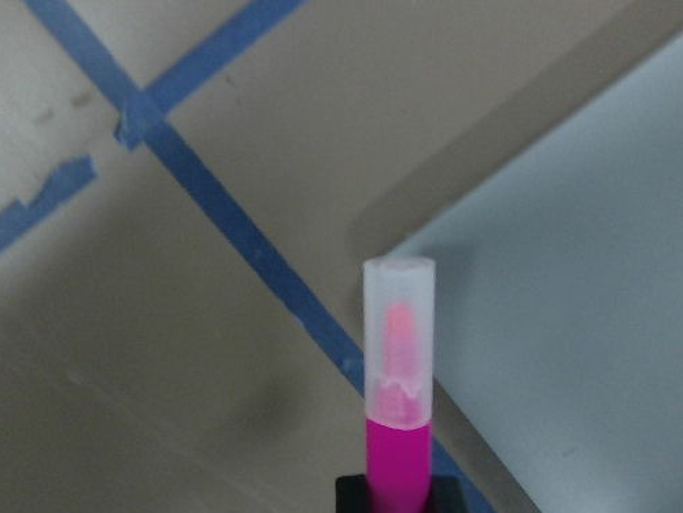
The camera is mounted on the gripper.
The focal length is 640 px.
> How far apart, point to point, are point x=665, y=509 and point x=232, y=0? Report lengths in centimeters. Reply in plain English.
A string stretched from point x=665, y=509 to point x=232, y=0 would measure 22.3 cm.
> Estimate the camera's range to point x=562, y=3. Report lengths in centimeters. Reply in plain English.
The estimated depth of point x=562, y=3 from the camera is 19.9 cm.
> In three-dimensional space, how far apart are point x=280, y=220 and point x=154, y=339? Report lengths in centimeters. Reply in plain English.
Going straight from point x=280, y=220 to point x=154, y=339 covers 5.7 cm.
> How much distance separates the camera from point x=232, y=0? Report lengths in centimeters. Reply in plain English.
The range from the camera to point x=232, y=0 is 19.4 cm.
